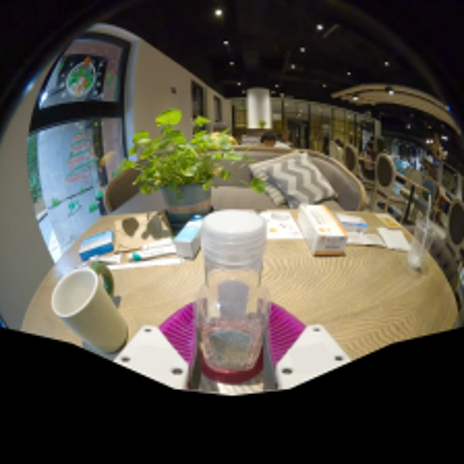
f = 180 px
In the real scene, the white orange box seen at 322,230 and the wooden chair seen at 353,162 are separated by 272 centimeters, point to point.
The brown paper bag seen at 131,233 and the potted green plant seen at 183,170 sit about 20 centimeters from each other.
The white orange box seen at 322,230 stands 5 centimeters high.
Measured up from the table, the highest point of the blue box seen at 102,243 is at 3 centimeters.
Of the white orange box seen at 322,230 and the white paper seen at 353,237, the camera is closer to the white orange box.
